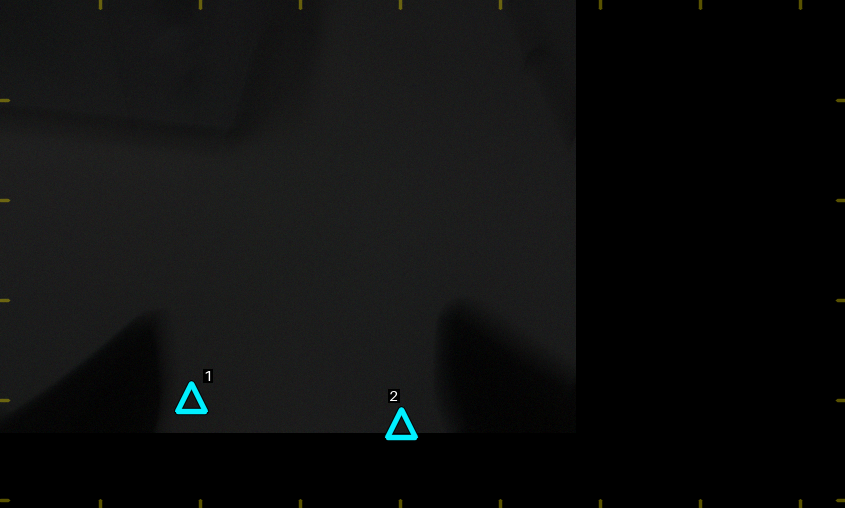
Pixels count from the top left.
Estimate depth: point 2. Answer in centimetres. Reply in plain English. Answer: About 36.1 centimeters from the camera.
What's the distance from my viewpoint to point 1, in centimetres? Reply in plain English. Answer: Somewhere near 36.9 centimeters.
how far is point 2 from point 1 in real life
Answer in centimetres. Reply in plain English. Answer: Roughly 14.7 centimeters.
